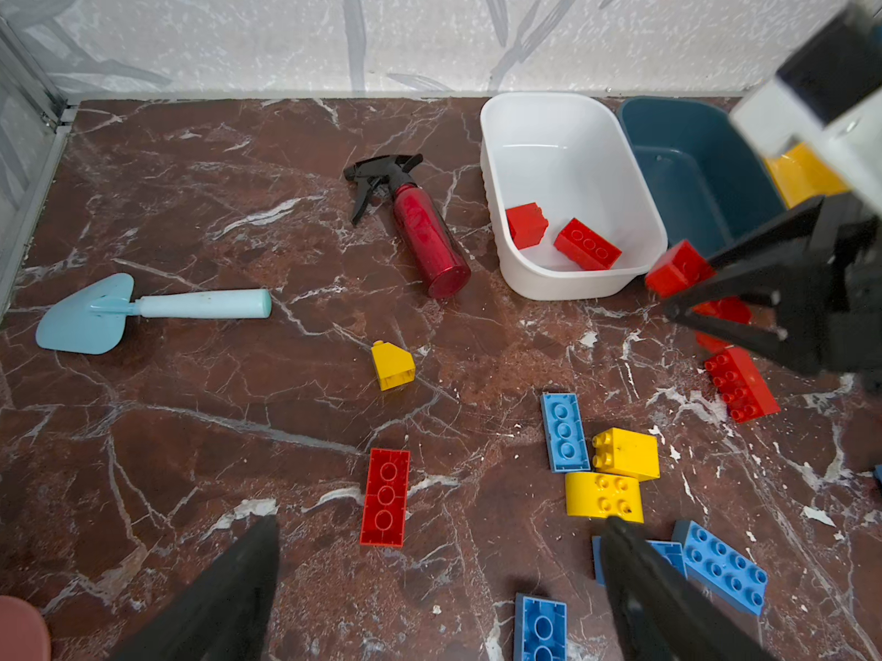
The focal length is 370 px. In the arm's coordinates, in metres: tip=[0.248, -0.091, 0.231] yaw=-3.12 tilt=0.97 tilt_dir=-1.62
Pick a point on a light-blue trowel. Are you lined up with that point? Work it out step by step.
Light-blue trowel: at (141, 309)
Spot straight below the gripper: (405, 544)
Error right in the image ≈ -0.234 m
Error up in the image ≈ 0.170 m
Image right, in the arm's axes = (cos(yaw), sin(yaw)) = (cos(-3.12), sin(-3.12)) = (-1.000, -0.022)
Image up, in the arm's axes = (-sin(yaw), cos(yaw)) = (0.022, -1.000)
Move = error right × image right + error up × image up = -0.234 × (-1.000, -0.022) + 0.170 × (0.022, -1.000) = (0.238, -0.165) m
Target = tip + move = (0.248, -0.091) + (0.238, -0.165) = (0.486, -0.256) m
Distance to move = √(0.238² + (-0.165)²) = 0.290 m
Lined up (within 0.02 m)? 0.290 ≥ 0.02, so no
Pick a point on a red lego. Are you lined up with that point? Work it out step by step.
Red lego: at (385, 498)
Spot straight below the gripper: (405, 544)
Error right in the image ≈ -0.017 m
Error up in the image ≈ 0.030 m
Image right, in the arm's axes = (cos(yaw), sin(yaw)) = (cos(-3.12), sin(-3.12)) = (-1.000, -0.022)
Image up, in the arm's axes = (-sin(yaw), cos(yaw)) = (0.022, -1.000)
Move = error right × image right + error up × image up = -0.017 × (-1.000, -0.022) + 0.030 × (0.022, -1.000) = (0.018, -0.030) m
Target = tip + move = (0.248, -0.091) + (0.018, -0.030) = (0.266, -0.121) m
Distance to move = √(0.018² + (-0.030)²) = 0.035 m
Lined up (within 0.02 m)? 0.035 ≥ 0.02, so no
